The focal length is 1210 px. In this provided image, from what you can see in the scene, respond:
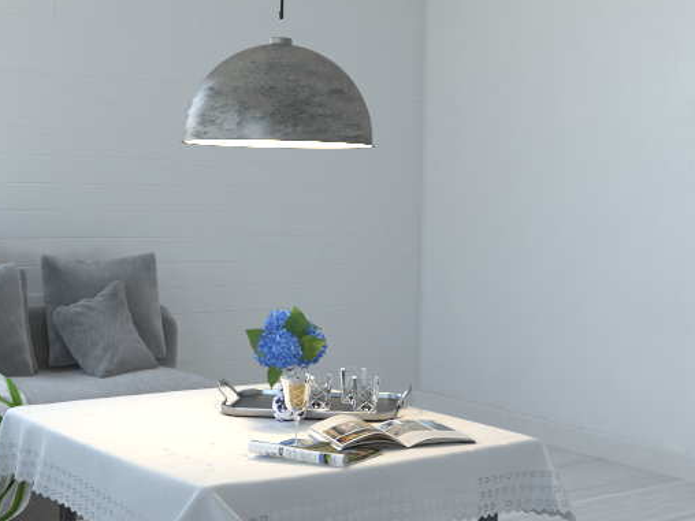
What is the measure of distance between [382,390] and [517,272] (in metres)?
1.32

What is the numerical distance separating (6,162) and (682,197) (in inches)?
140

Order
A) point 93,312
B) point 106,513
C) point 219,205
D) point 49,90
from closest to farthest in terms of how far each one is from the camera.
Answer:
1. point 106,513
2. point 93,312
3. point 49,90
4. point 219,205

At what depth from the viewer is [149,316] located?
6435mm

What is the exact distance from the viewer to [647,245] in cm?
638

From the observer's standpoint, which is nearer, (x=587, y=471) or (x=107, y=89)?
(x=587, y=471)

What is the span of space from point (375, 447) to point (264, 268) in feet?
13.1

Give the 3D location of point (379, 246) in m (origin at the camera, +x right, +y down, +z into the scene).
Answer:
(0.21, -0.09, 7.89)

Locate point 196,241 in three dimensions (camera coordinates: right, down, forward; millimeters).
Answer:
(-880, -114, 7160)

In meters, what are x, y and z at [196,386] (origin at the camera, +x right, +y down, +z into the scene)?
(-0.72, 0.60, 5.86)

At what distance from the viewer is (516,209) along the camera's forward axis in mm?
7243

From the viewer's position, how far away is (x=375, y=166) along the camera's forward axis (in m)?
7.84

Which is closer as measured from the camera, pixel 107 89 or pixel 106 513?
pixel 106 513

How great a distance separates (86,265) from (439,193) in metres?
2.49

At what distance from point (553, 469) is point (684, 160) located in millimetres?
3041

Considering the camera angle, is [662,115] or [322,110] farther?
[662,115]

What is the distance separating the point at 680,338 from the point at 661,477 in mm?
725

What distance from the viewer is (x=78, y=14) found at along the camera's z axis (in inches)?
263

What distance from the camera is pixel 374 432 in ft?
11.3

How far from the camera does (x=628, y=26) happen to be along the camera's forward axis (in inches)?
254

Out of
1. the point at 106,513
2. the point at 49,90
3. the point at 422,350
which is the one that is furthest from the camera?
the point at 422,350

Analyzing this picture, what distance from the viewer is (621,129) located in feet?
21.4

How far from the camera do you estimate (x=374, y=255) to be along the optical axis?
7.87 m
